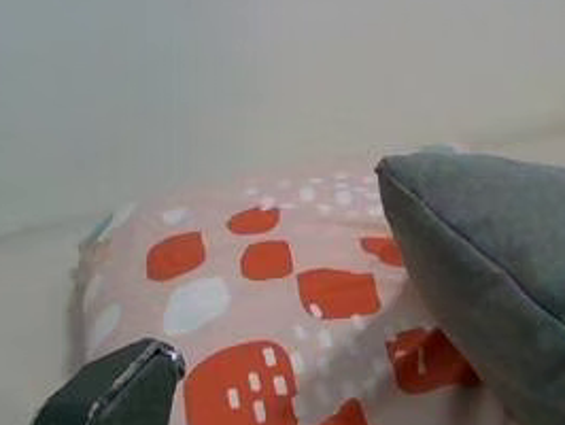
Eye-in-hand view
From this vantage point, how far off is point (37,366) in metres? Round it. 0.75
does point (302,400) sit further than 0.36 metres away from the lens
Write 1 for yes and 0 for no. 1
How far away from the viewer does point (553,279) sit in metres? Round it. 0.35
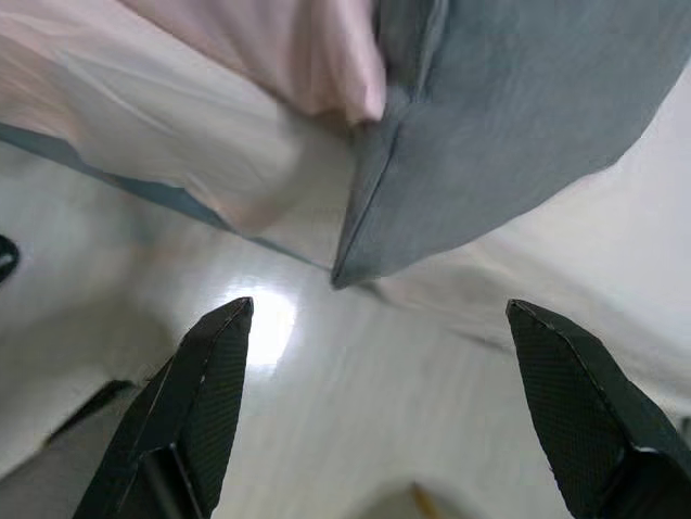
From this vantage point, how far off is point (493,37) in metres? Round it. 0.14
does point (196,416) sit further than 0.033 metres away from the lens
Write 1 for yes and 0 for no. 1
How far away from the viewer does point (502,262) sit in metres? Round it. 0.35
